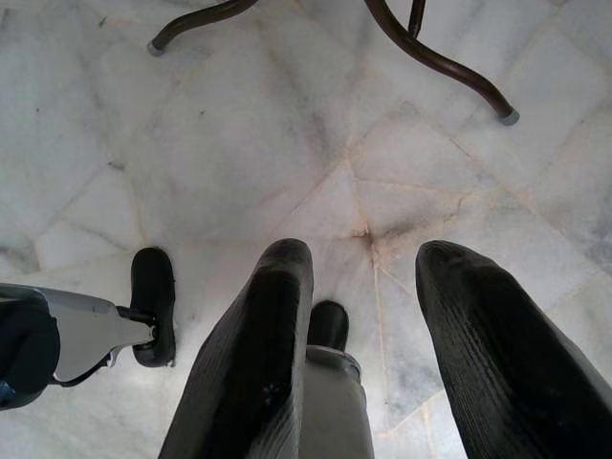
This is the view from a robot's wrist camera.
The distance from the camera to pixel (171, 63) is 701 millimeters.
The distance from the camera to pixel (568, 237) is 617 millimeters.
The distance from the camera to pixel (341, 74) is 672 millimeters.
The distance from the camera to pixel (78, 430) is 654 millimeters.
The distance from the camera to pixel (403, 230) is 635 millimeters.
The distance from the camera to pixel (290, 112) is 672 millimeters.
